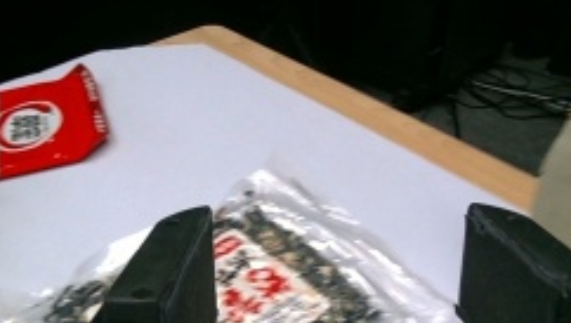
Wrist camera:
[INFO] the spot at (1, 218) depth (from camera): 41.0 centimetres
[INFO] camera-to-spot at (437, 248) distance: 37.8 centimetres
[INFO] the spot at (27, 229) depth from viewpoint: 39.8 centimetres
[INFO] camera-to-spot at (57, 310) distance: 31.6 centimetres
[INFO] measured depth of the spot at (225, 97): 56.0 centimetres
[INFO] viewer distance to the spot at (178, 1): 137.6 centimetres
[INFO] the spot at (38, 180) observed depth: 44.8 centimetres
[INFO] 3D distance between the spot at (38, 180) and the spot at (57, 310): 16.8 centimetres
